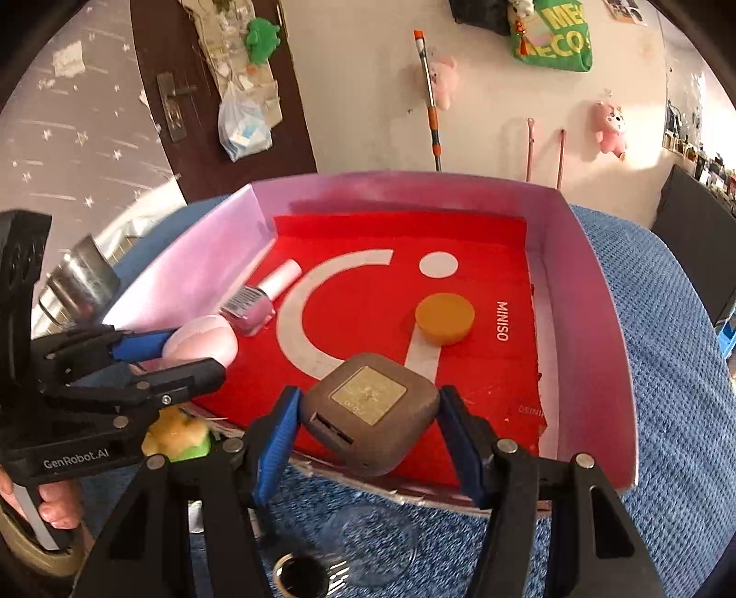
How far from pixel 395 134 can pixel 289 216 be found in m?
1.126

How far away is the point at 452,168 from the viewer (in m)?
1.114

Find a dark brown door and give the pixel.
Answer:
(193, 92)

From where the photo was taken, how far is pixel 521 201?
19.9 cm

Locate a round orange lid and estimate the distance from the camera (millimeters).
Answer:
(444, 318), 172 millimeters

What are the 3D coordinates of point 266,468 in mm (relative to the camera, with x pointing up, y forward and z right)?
(-44, 71, -30)

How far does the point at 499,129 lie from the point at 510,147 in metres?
0.092

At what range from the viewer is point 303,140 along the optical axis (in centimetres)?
119.7

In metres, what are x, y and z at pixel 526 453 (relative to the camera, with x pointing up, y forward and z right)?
(-0.040, 0.068, 0.048)

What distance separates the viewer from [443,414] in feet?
0.341

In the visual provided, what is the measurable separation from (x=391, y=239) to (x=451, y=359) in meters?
0.141

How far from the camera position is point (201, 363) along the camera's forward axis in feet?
0.420

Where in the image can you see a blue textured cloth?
(666, 331)

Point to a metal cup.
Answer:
[77, 285]

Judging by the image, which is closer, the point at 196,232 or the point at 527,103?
the point at 196,232

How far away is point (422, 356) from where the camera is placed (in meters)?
0.175

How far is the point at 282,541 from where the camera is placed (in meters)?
0.109

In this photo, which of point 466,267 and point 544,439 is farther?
point 466,267

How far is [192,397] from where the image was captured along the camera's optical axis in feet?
0.394

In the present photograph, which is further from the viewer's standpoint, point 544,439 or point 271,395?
point 271,395

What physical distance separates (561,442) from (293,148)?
4.735 feet

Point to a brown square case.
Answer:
[370, 414]

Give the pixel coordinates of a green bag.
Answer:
(552, 36)
